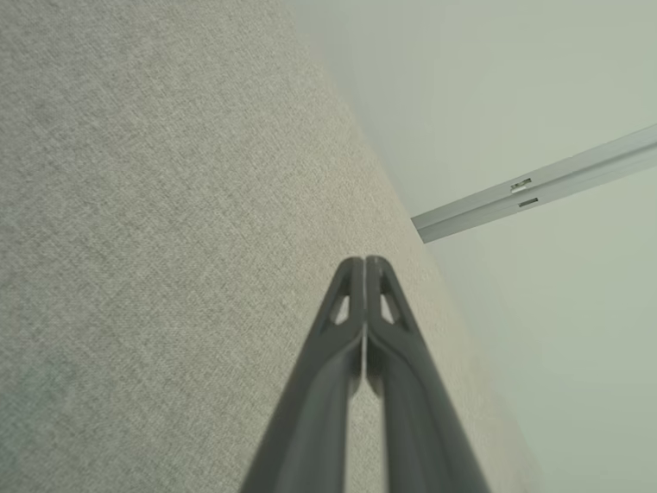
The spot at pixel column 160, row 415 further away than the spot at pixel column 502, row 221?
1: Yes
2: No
2
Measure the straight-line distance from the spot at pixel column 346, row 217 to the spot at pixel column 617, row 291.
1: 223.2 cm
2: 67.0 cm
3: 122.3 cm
2
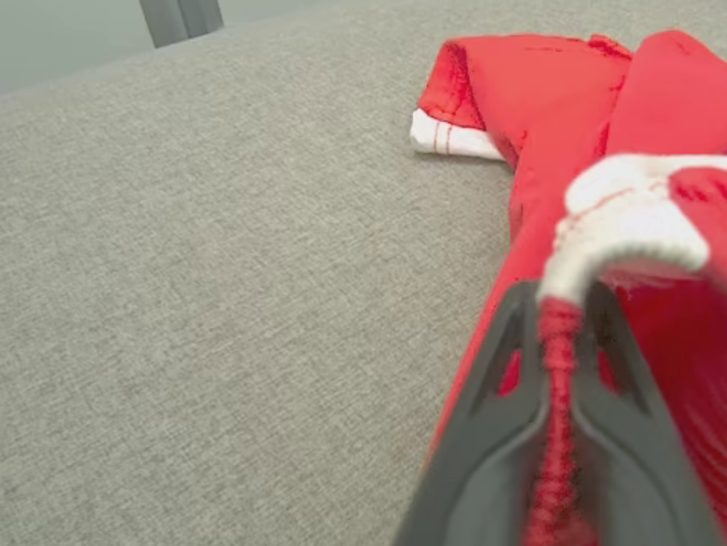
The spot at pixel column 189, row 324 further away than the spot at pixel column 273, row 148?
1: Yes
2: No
2
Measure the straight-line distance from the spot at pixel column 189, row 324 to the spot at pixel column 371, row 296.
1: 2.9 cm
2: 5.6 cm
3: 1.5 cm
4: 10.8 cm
2
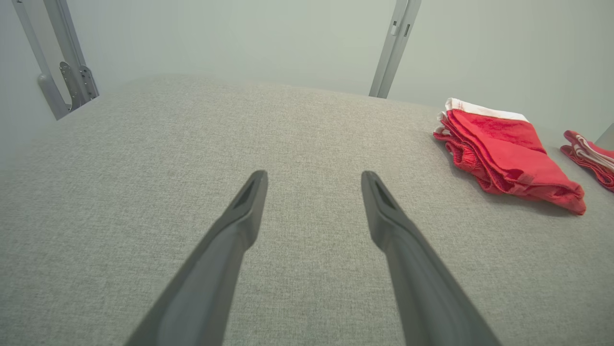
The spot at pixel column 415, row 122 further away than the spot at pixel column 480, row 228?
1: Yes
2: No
1
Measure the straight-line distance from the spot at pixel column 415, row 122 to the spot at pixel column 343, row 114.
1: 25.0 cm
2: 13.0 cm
2
